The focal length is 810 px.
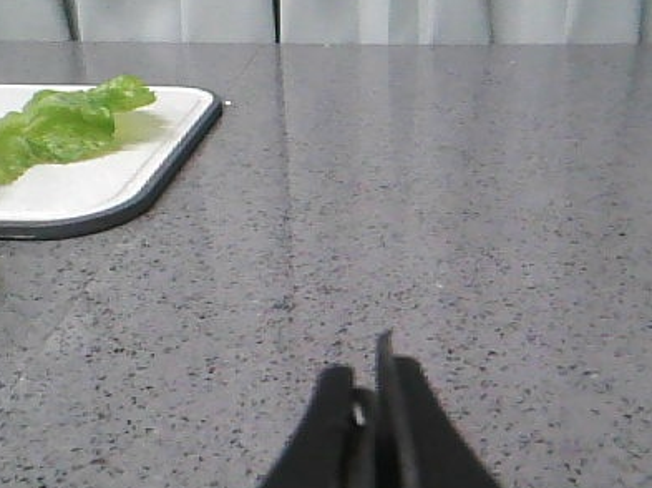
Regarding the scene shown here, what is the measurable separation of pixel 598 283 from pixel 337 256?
11.3cm

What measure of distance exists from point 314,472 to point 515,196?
0.358 meters

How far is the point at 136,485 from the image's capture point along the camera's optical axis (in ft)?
0.798

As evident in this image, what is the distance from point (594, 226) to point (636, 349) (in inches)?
4.15

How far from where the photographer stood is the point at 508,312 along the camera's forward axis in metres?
0.322

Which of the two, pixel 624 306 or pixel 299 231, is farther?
pixel 299 231

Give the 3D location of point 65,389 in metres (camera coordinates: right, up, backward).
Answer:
(-0.088, -0.049, -0.286)

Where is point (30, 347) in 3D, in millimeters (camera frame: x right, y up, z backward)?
(-108, -38, -309)

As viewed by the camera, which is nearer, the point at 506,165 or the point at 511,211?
the point at 511,211

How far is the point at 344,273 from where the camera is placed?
35.5 cm

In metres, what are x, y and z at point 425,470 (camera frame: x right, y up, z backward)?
(0.010, -0.023, -0.084)

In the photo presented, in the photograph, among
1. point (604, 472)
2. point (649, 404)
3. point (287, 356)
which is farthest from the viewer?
point (287, 356)

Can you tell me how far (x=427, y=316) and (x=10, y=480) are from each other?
15.6 centimetres

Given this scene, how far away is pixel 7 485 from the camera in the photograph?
0.245 m

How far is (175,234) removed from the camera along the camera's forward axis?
0.394 metres

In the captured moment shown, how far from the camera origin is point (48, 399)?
28.1 cm

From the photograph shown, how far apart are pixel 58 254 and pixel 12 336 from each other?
6.7cm

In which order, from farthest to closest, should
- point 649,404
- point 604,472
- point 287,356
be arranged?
point 287,356 > point 649,404 > point 604,472

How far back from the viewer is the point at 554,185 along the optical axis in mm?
439

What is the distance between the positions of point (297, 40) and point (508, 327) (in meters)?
0.517

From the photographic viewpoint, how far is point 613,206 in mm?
412

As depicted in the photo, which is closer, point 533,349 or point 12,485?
point 12,485

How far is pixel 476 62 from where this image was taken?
2.266ft
